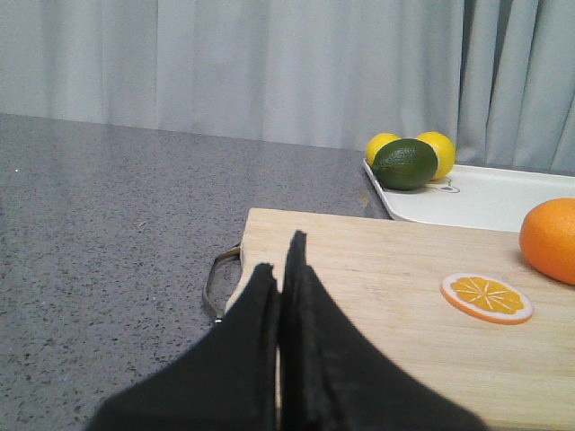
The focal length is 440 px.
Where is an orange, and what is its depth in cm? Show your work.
Position in the image: (548, 228)
Edges: (547, 201), (547, 275)
Apparent span = 275 - 201 = 74 px
True span ~ 5.8 cm
Distance from the camera = focal length * true span / apparent span = 440 * 5.8 / 74 = 34.5 cm
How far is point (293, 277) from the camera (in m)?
0.11
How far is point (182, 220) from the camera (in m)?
0.41
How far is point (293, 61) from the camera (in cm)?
72.6
